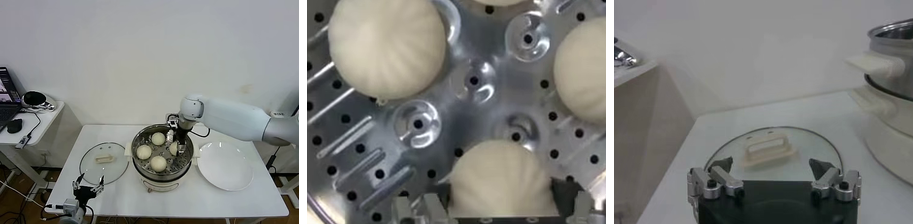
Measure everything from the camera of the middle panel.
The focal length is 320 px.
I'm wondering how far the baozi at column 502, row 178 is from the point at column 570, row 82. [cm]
7.7cm

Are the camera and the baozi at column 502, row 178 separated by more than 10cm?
yep

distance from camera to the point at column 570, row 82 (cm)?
19.9cm

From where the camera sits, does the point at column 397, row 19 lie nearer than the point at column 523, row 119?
yep

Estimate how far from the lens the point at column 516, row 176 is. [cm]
21.3cm

